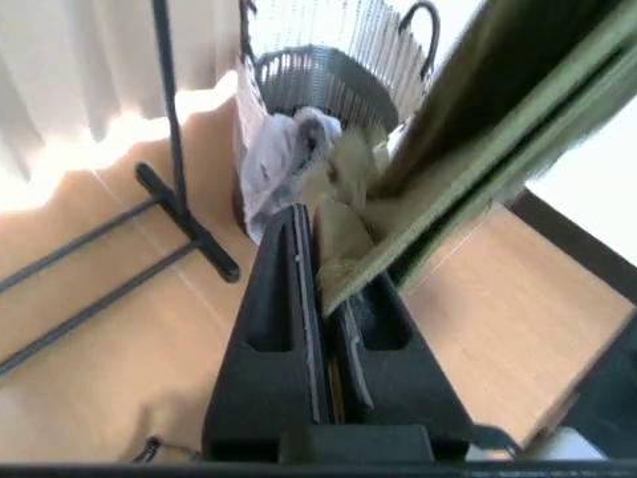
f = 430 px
1. Pick the nearer of the spot at pixel <271, 43> and the spot at pixel <177, 65>.
The spot at pixel <271, 43>
2. Estimate the distance between the camera and the spot at pixel <97, 243>. Use metres.
0.963 m
3. The spot at pixel <577, 237> or the spot at pixel <23, 223>: which one is nearer the camera?
The spot at pixel <23, 223>
4. Find the depth of the spot at pixel <600, 167>. Use metres.
1.089 m
